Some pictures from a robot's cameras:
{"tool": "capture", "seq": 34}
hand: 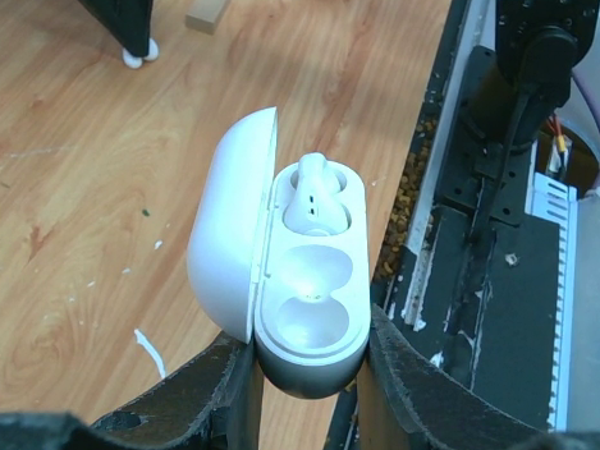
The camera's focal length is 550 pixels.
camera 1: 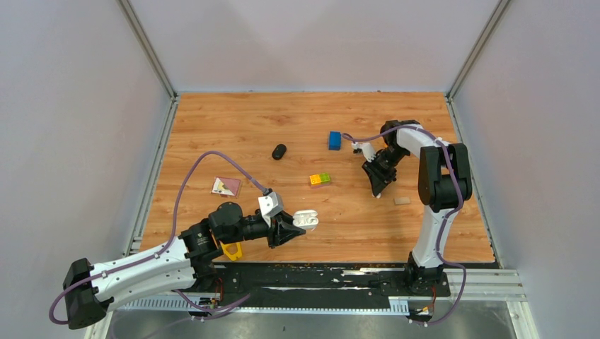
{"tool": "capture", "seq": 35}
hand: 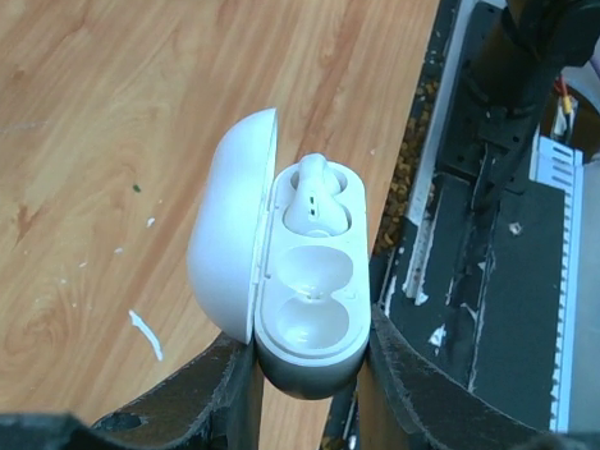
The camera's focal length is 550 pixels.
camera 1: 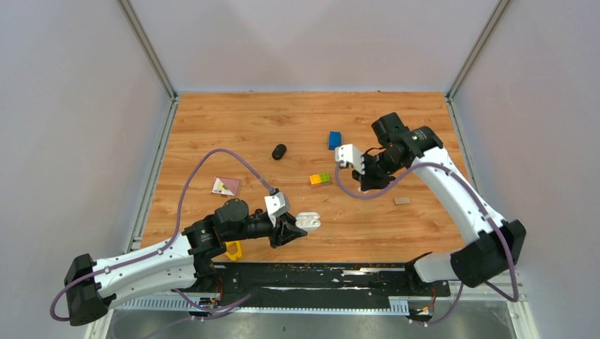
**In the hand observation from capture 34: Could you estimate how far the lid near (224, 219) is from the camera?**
107mm.

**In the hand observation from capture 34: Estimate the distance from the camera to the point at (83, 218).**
352mm or so.

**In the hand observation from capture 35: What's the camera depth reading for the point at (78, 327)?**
Around 302mm.

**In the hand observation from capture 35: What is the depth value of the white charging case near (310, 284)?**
Roughly 120mm.

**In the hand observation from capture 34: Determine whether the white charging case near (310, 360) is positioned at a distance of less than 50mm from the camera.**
Nope.

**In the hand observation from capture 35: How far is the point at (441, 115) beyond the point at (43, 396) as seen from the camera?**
By about 154mm.

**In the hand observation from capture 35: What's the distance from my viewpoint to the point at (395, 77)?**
Around 444mm.

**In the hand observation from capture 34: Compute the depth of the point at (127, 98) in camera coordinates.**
Maybe 413mm.

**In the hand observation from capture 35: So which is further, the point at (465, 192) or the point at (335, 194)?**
The point at (465, 192), I'd say.

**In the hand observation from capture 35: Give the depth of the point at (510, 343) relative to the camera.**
Roughly 344mm from the viewpoint.

